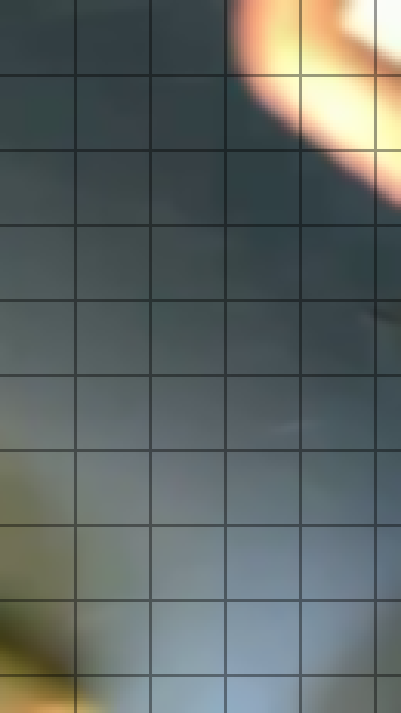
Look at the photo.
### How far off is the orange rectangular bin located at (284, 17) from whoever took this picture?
19.1 centimeters.

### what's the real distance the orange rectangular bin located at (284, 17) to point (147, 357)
11.9 centimeters.

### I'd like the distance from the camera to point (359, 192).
21.8 centimeters.

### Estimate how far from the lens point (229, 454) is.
26.7 centimeters.

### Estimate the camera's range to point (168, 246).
24.0 centimeters.

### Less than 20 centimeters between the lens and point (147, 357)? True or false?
False.

